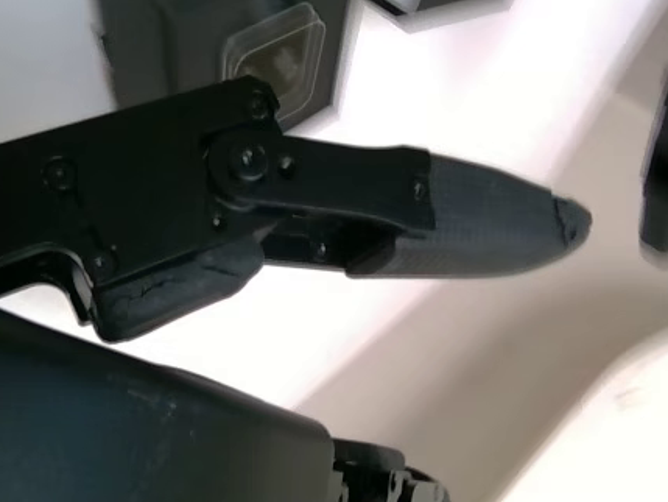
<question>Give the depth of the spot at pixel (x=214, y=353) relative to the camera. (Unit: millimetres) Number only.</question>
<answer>411</answer>
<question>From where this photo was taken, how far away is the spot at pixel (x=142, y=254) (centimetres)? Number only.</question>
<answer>8.0</answer>
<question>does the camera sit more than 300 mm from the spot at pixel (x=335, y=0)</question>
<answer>no</answer>
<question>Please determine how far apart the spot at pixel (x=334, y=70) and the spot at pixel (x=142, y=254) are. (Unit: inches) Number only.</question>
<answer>6.9</answer>
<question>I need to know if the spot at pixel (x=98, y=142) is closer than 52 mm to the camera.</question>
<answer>no</answer>
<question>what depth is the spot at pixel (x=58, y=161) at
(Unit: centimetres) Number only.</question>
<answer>7.6</answer>
